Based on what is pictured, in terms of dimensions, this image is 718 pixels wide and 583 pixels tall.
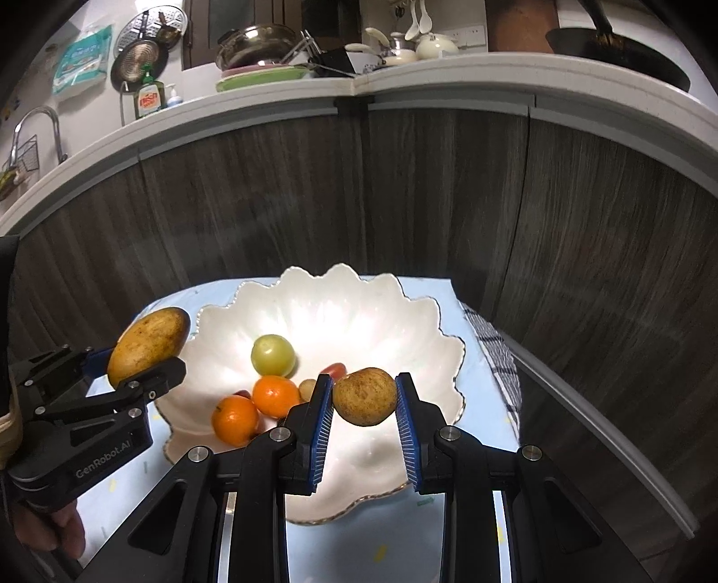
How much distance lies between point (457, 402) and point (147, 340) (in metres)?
0.215

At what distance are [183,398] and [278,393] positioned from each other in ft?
0.335

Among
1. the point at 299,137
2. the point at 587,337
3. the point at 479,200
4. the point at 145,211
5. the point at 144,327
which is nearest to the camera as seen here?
the point at 144,327

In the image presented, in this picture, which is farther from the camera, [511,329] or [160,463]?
[511,329]

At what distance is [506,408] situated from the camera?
0.236 m

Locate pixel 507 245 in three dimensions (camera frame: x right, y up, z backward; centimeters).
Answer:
(19.0, 8.4, -32.4)

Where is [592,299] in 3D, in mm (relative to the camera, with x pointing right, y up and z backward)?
(258, 11, -234)

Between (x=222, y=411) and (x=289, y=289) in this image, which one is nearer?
(x=222, y=411)

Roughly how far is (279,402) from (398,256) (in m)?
0.425

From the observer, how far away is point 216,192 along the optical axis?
0.429m

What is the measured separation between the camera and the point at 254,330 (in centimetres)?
31.9

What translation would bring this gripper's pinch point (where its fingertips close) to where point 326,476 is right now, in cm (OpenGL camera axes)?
(-3.2, -10.2, -6.7)

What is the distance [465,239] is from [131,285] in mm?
626

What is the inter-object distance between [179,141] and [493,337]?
1.917 feet

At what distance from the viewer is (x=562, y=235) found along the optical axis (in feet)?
0.805

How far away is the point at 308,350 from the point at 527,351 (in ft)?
1.004

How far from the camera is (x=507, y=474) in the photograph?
0.197 ft

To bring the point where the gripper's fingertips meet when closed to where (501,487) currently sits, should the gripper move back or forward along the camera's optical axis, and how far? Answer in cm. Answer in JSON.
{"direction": "back", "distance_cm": 6.9}

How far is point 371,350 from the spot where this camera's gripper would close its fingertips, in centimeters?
17.7

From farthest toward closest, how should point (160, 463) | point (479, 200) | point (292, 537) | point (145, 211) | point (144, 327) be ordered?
point (145, 211)
point (479, 200)
point (160, 463)
point (292, 537)
point (144, 327)

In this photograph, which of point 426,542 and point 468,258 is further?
point 468,258

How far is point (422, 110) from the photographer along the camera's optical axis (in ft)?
1.117

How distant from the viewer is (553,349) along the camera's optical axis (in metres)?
0.307

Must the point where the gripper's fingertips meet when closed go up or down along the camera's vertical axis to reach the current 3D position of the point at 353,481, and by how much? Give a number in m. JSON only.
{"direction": "down", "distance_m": 0.095}

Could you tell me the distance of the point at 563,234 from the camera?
24.3cm

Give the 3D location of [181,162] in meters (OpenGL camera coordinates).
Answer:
(-0.323, 0.259, -0.361)

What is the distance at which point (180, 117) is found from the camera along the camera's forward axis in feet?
0.985
